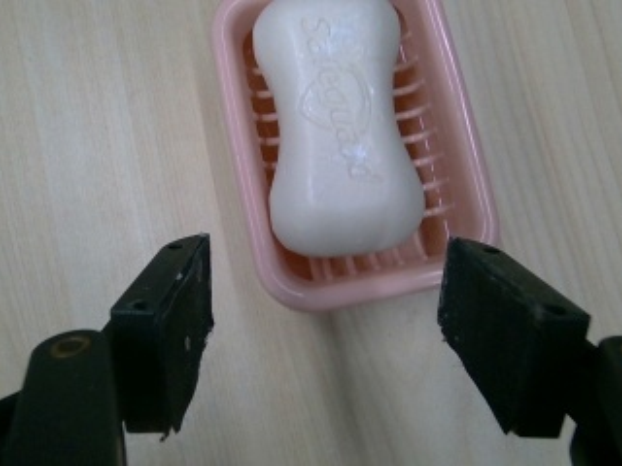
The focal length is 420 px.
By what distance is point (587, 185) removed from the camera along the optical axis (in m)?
0.19

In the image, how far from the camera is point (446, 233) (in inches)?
6.43

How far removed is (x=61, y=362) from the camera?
60 mm

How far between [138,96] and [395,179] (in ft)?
0.40

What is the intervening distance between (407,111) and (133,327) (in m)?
0.14

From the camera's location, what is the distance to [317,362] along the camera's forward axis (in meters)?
0.17

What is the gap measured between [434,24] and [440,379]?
0.14m

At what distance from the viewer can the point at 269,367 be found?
0.566ft

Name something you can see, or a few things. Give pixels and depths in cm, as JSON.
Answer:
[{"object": "pink ribbed soap dish", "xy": [461, 164], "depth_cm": 15.6}]

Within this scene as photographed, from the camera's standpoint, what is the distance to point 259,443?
0.17 m

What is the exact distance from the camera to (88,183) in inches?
6.94

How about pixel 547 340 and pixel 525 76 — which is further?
pixel 525 76

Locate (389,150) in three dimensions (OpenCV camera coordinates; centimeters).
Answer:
(2.5, -2.6, 13.5)

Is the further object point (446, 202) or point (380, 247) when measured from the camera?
point (446, 202)

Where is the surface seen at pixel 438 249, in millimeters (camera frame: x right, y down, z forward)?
(49, 6, 167)

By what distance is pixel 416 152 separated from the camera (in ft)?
0.55

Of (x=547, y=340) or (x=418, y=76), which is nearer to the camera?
(x=547, y=340)

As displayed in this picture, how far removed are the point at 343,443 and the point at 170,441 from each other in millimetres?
70
